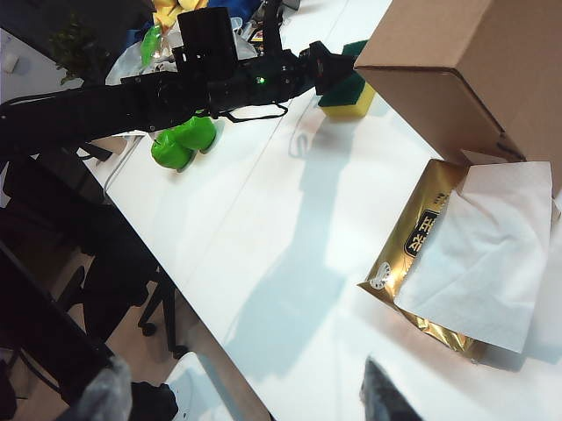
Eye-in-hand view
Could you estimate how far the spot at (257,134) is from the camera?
71.1 centimetres.
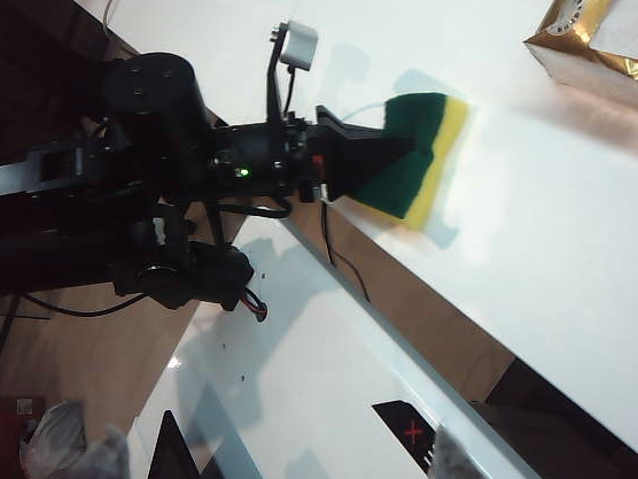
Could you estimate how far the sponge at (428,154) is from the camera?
40.9 centimetres.
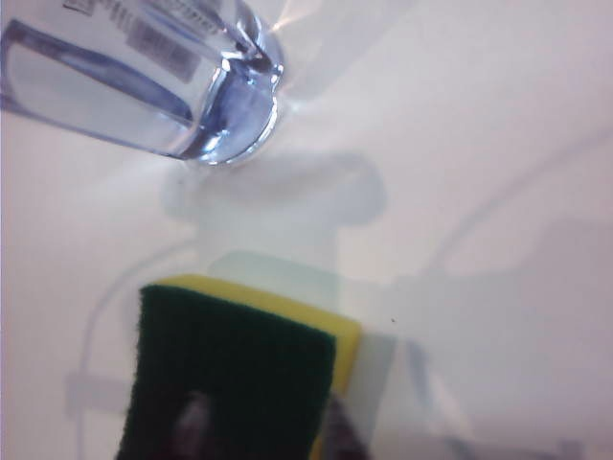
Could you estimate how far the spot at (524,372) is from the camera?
13.1 centimetres.
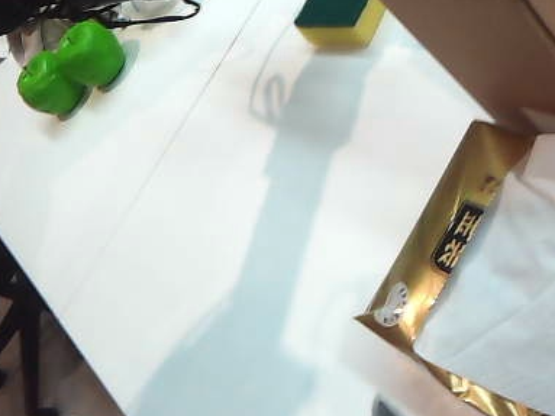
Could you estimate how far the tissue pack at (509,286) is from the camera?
31.7 centimetres.
